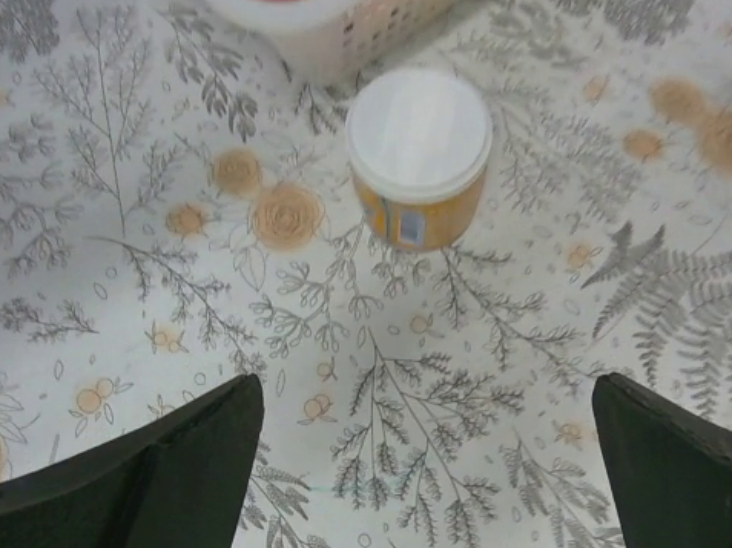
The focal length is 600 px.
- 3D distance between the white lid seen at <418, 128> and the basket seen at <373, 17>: 7.8 cm
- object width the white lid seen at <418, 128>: 6.4 cm
